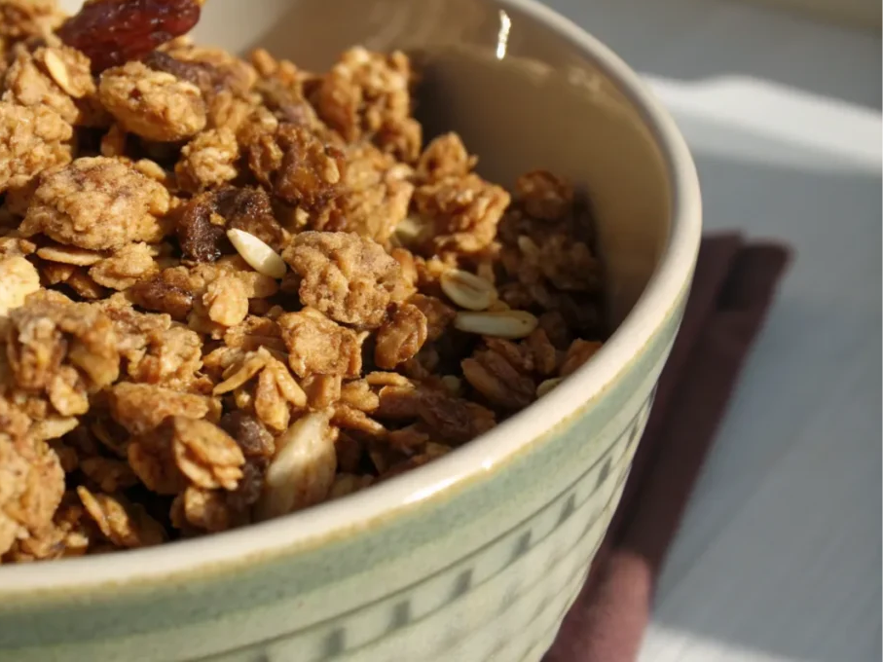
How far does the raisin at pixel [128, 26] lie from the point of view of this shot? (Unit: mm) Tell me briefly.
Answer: 247 mm or so.
